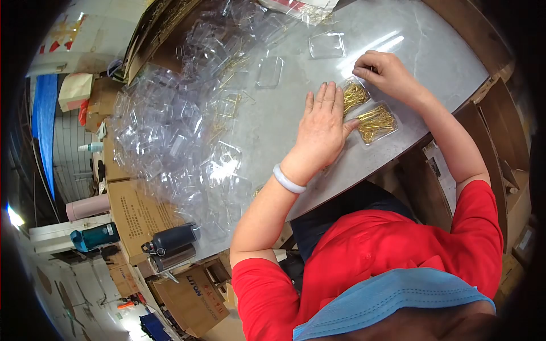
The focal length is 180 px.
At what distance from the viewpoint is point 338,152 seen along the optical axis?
0.878 feet

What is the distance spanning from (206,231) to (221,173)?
0.22 metres

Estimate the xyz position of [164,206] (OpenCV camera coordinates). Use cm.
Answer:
(-41.8, 11.9, 55.6)

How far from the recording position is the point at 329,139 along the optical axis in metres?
0.26

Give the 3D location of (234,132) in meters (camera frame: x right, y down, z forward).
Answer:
(-0.106, -0.111, 0.436)

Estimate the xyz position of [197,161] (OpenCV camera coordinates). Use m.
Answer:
(-0.241, -0.042, 0.505)

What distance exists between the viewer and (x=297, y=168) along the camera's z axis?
0.26 m

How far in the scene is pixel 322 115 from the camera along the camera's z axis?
0.27 m

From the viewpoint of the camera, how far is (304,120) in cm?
28.4

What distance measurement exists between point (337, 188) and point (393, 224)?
13.5cm

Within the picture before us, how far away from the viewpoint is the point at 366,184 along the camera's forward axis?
0.51 meters

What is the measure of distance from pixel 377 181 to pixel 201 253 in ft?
3.16

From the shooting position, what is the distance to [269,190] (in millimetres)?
277

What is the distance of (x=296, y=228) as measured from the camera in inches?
21.00

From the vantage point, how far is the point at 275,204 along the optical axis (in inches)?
10.59
